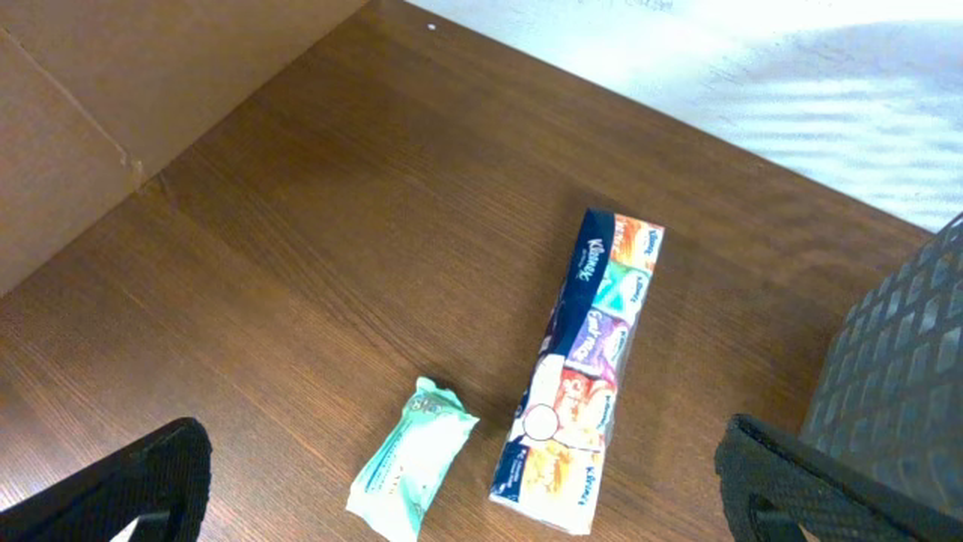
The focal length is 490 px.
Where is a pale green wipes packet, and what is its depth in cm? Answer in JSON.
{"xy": [399, 479], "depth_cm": 37.2}
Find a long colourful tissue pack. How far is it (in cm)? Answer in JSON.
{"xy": [560, 437], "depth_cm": 35.9}
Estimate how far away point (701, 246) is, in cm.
50.2
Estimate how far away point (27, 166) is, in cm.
45.6
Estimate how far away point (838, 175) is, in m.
0.52
